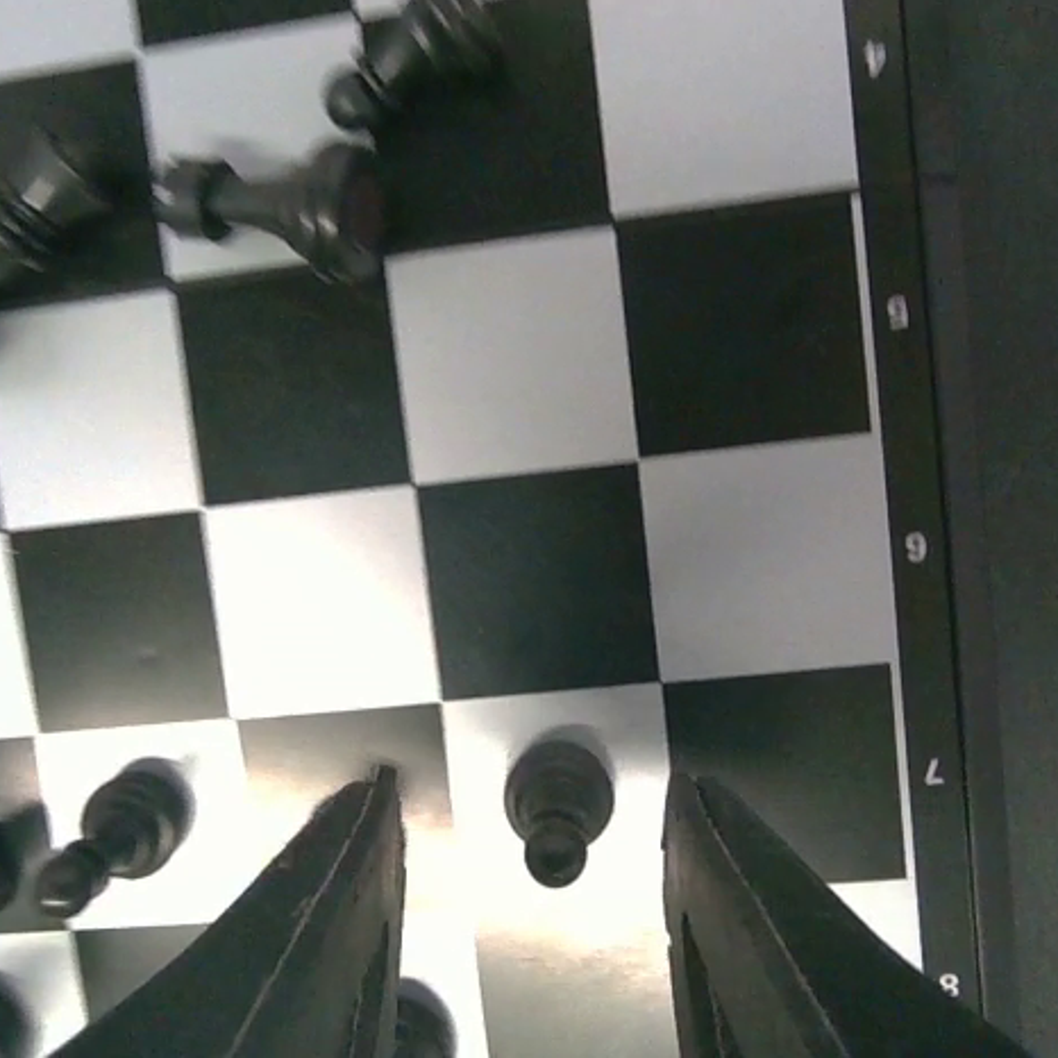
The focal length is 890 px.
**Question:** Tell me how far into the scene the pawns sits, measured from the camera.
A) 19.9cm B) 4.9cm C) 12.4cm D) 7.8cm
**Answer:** C) 12.4cm

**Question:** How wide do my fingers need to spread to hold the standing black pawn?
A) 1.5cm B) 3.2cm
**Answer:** A) 1.5cm

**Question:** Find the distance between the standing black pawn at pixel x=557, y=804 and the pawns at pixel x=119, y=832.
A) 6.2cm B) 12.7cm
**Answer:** A) 6.2cm

